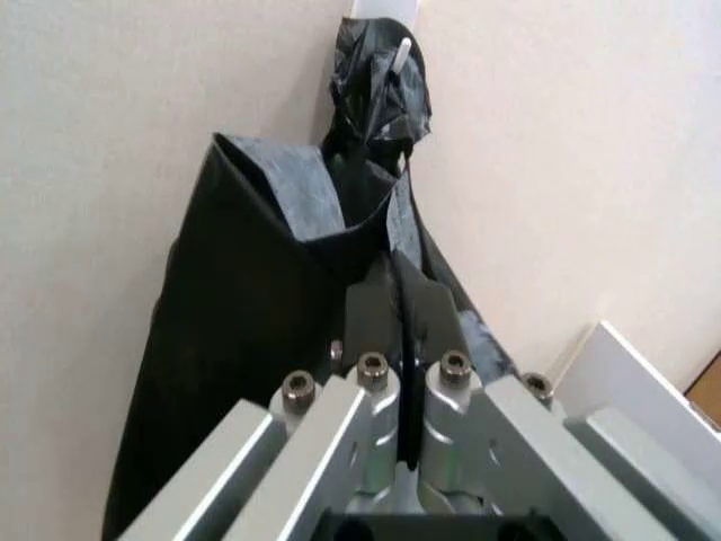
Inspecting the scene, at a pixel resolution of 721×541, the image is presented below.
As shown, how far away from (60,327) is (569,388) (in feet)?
2.662

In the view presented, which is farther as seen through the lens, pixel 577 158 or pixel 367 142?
pixel 577 158

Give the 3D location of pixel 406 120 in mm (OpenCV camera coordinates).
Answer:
(35, -87, 272)

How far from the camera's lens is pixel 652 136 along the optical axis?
508mm

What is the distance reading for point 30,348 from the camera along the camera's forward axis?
0.875 feet

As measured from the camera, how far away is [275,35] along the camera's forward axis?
0.806 ft

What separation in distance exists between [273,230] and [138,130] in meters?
0.139

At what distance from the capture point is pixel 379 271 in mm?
139

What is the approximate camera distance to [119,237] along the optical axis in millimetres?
260

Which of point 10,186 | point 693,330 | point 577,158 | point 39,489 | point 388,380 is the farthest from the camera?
point 693,330

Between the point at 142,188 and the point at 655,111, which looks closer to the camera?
the point at 142,188

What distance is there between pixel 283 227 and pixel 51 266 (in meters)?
0.200

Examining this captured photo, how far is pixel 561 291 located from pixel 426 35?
0.443 m

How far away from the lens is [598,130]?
0.448 m

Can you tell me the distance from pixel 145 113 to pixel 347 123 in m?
0.133

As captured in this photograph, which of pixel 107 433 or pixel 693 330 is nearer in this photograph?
pixel 107 433

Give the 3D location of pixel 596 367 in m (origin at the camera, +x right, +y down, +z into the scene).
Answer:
(0.453, 0.133, 0.694)

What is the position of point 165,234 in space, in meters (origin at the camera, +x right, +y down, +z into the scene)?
(-0.147, -0.023, 0.274)

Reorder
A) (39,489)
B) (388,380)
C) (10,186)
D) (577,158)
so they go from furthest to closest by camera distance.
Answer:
(577,158) > (39,489) > (10,186) > (388,380)

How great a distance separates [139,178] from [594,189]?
0.543m

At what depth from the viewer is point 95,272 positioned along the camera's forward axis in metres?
0.263

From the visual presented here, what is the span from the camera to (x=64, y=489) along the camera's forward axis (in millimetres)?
338

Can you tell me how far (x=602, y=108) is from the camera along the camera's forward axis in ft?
1.422
